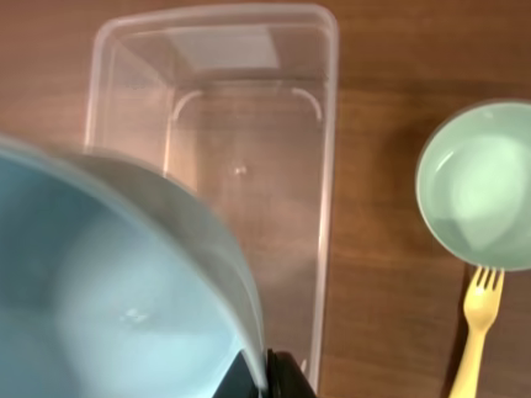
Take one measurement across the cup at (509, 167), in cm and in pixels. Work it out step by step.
True size: about 12.4 cm
Edges: (509, 101), (509, 269)
Apparent size = 269 - 101 = 168 px
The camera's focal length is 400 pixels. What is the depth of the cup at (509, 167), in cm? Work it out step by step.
Distance = focal length * true size / apparent size = 400 * 12.4 / 168 = 29.5 cm
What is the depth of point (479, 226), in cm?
32.7
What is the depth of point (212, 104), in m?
0.382
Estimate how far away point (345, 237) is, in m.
0.350
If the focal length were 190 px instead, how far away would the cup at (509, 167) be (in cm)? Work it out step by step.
Distance = focal length * true size / apparent size = 190 * 12.4 / 168 = 14.0 cm
